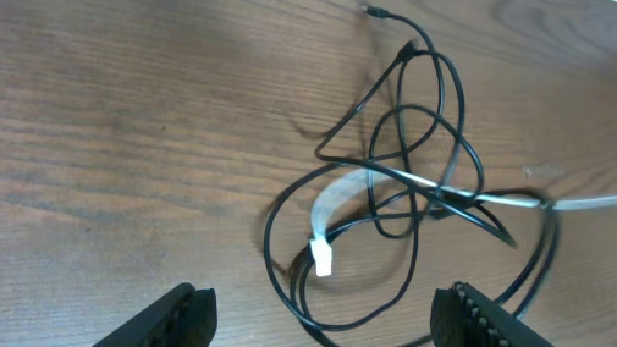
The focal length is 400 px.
Report the depth value at the spot at pixel (247, 273). Give it in cm. Answer in JSON. -> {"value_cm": 32.8}
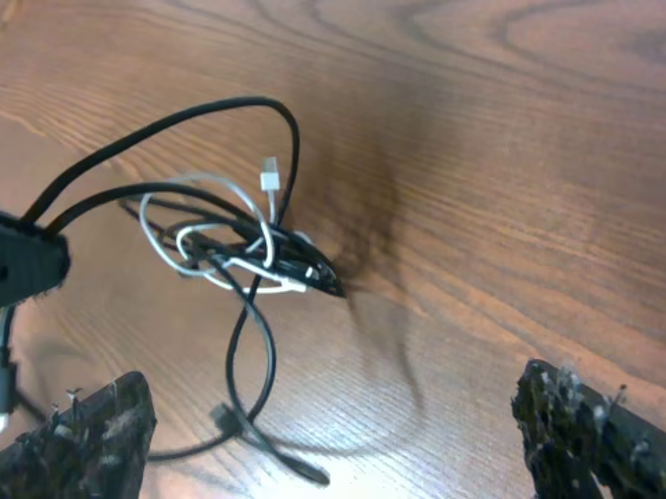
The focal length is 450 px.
Report the depth value at the spot at pixel (60, 126). Give it in cm. Answer in JSON. -> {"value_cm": 58.5}
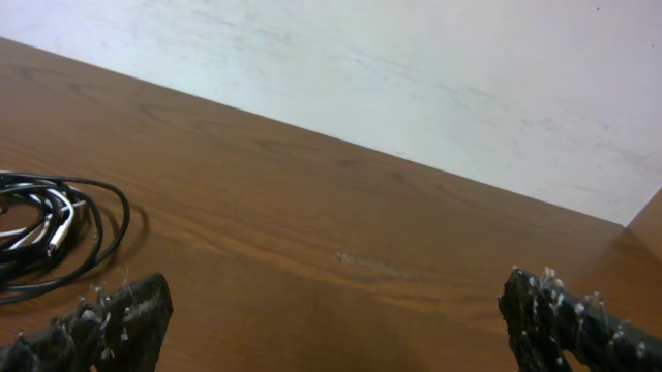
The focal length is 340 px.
Report the depth value at the spot at pixel (643, 211). Give it in cm. Answer in JSON. -> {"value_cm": 61.4}
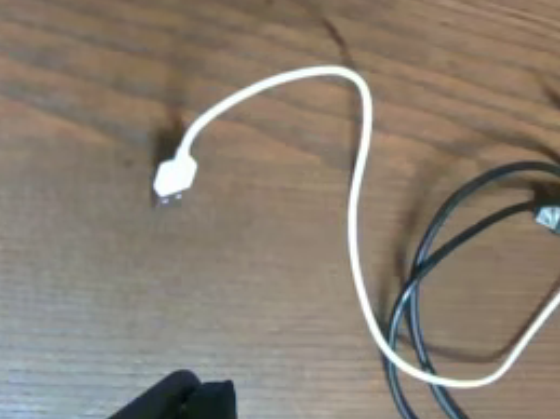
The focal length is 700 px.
Report the depth value at the spot at pixel (115, 389). Give it in cm. Answer in JSON. -> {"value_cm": 30.3}
